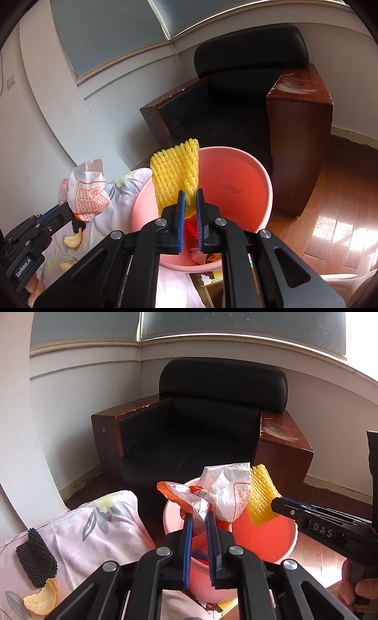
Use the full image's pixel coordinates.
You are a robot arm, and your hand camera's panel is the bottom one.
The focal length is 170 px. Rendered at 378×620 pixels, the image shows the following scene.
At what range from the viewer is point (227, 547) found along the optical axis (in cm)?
8.2

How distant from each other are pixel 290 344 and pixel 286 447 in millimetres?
826

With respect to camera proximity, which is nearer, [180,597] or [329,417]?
[180,597]

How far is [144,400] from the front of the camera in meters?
0.928

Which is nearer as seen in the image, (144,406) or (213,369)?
(144,406)

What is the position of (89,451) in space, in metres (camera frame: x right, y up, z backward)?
(-0.725, 0.114, -1.118)

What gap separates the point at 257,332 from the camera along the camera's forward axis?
2.701 ft

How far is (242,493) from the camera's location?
0.140 metres

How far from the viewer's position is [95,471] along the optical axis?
46.73 inches

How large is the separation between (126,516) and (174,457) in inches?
18.54

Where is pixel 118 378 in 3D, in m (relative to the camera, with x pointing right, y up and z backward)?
(-0.551, 0.672, -1.156)

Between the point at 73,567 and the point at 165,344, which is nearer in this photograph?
the point at 73,567

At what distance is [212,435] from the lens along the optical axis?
3.166 feet

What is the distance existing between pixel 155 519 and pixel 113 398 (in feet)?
3.152

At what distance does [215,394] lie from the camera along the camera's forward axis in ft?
3.159

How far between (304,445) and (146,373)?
1.366 meters

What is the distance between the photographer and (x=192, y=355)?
1.064 metres

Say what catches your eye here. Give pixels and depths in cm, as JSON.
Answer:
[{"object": "table", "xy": [93, 531], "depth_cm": 26.0}, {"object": "armchair", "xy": [218, 417], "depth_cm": 93.5}, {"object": "crumpled plastic bag", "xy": [224, 491], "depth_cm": 13.4}]
